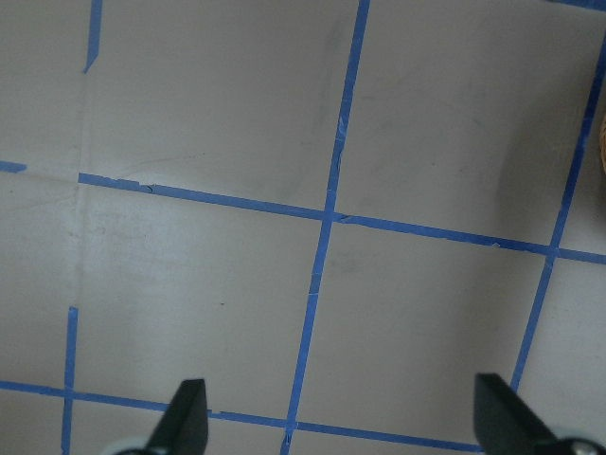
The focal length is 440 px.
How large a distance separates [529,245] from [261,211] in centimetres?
27.7

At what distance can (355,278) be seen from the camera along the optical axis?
0.457 m

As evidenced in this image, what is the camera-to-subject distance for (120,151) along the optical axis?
0.428m

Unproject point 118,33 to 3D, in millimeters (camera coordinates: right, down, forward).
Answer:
(-172, -179, 407)

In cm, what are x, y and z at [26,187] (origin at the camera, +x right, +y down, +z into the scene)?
(-27.5, -4.0, 43.3)

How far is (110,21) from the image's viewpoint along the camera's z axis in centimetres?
40.4

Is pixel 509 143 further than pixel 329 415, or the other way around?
pixel 329 415

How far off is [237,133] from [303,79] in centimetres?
8.1

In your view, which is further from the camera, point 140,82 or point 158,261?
point 158,261

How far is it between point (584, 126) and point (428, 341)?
0.874 feet

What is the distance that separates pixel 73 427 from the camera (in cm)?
48.7

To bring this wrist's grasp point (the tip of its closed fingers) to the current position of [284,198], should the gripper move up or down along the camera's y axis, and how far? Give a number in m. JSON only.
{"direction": "up", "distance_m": 0.086}

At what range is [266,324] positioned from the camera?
1.527ft

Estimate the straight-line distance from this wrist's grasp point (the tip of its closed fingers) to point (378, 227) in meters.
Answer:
0.299

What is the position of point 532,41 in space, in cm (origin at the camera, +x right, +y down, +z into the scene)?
(21.4, -17.5, 41.3)

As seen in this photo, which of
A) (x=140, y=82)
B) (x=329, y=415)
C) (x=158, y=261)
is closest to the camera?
(x=140, y=82)

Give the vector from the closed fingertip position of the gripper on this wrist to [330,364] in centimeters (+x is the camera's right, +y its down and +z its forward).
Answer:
(1.6, 9.0, 31.6)

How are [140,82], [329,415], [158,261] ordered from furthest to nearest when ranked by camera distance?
[329,415] > [158,261] > [140,82]

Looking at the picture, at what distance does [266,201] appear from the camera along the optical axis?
439 millimetres

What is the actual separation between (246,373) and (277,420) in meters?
0.066

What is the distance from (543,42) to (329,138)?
22.1 centimetres

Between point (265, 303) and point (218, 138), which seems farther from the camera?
point (265, 303)

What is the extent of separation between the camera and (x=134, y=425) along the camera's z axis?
19.19 inches

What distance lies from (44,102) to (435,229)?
0.401 m

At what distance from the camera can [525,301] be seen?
0.466 m

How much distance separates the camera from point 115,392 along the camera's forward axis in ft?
1.572

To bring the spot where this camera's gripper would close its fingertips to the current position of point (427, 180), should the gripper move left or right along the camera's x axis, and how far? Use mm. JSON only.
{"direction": "right", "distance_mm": 110}
